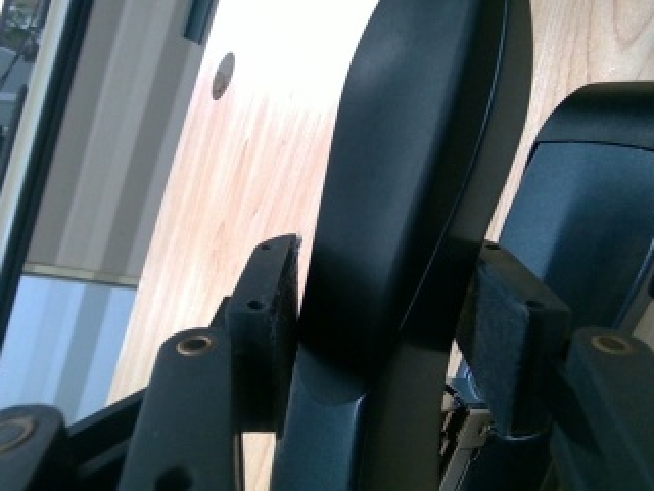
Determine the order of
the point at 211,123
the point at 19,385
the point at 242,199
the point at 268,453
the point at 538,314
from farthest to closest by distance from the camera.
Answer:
the point at 19,385
the point at 211,123
the point at 242,199
the point at 268,453
the point at 538,314

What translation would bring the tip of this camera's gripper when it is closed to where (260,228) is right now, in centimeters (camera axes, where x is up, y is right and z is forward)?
(2.0, -5.9, 21.2)

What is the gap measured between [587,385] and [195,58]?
63.03 inches

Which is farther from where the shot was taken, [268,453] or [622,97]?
[268,453]

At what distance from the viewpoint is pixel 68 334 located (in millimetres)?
1335

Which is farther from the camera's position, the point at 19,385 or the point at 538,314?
the point at 19,385

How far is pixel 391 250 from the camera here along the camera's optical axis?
0.07 m

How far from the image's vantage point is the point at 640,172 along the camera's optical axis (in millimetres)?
126

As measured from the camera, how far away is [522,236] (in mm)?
151

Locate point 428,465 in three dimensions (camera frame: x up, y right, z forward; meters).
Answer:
(-0.042, 0.019, 0.084)

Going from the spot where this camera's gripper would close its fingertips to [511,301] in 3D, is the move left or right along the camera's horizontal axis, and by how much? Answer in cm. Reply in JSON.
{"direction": "right", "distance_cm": 2.0}

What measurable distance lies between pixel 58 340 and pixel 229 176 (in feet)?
4.02

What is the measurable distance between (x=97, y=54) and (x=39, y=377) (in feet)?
3.16

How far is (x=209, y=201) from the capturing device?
0.41 metres

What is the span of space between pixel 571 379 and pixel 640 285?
0.08 meters

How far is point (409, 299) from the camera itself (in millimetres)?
70

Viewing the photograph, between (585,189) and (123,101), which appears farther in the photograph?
(123,101)

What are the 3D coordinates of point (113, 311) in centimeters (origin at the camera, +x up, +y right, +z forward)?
(-21.0, -67.6, 140.4)

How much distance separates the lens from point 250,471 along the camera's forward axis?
0.28m

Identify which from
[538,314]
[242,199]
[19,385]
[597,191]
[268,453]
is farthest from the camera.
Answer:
[19,385]

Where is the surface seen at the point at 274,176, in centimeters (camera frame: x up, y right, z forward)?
(5.0, -3.8, 32.3)

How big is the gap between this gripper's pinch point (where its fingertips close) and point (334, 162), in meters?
0.04

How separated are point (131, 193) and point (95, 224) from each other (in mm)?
147

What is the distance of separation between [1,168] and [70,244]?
49.2 cm

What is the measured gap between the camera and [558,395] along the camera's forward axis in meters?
0.07

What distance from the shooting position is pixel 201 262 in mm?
399

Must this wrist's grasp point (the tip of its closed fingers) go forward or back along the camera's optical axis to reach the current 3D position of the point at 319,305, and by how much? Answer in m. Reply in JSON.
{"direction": "back", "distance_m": 0.032}
